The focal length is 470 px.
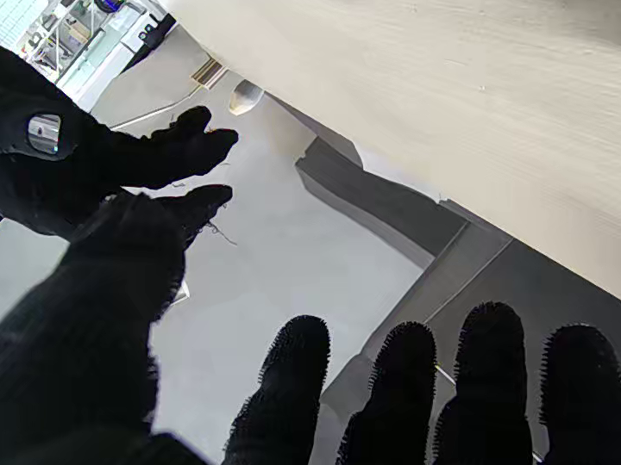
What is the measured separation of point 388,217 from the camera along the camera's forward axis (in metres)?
0.672

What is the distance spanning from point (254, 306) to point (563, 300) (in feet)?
1.356

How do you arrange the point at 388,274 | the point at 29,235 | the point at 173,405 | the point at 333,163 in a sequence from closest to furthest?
1. the point at 388,274
2. the point at 173,405
3. the point at 333,163
4. the point at 29,235

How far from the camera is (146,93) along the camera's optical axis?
0.980 m

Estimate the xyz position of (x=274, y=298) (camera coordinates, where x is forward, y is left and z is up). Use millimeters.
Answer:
(683, 51, -96)

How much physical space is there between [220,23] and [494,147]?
1.444 feet

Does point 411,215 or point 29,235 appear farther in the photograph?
point 29,235

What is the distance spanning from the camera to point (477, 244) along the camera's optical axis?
56.4cm

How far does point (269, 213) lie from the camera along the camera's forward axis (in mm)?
819

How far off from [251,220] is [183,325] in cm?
21.1

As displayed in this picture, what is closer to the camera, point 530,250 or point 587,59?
point 587,59

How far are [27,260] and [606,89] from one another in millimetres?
1073

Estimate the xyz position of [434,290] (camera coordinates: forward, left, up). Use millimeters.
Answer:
(557, -149, -70)

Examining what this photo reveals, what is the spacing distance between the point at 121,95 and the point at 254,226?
42.4 cm

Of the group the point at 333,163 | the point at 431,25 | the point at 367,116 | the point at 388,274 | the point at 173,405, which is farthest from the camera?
the point at 333,163

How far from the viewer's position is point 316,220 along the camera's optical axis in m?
0.749

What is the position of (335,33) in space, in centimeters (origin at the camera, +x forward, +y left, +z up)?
(35.4, -1.9, 14.6)

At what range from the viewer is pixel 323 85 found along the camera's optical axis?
49.7 cm

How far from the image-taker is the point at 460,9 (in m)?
0.217

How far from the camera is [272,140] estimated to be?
0.866 metres

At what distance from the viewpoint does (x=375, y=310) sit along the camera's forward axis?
582 mm

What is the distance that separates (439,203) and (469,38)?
1.384 feet

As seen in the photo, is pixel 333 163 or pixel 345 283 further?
pixel 333 163
